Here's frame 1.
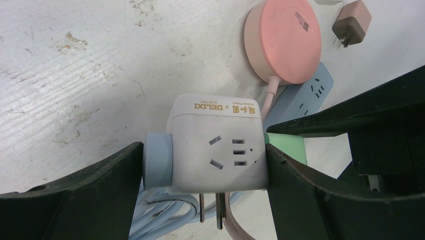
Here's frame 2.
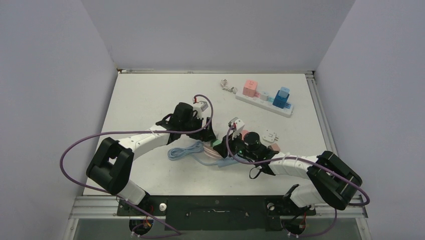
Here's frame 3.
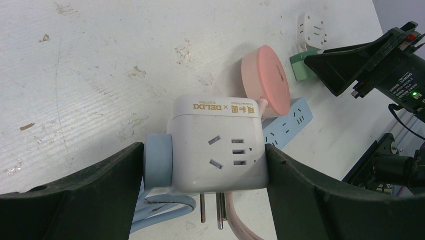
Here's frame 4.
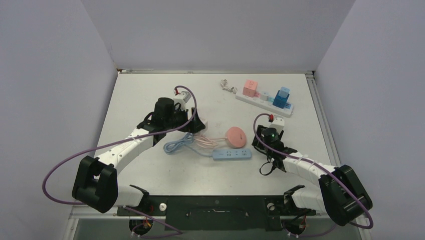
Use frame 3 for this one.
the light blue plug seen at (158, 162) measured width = 0.6 inches.
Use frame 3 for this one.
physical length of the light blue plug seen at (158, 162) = 1.2 inches.
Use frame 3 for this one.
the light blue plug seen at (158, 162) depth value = 4.6 inches.
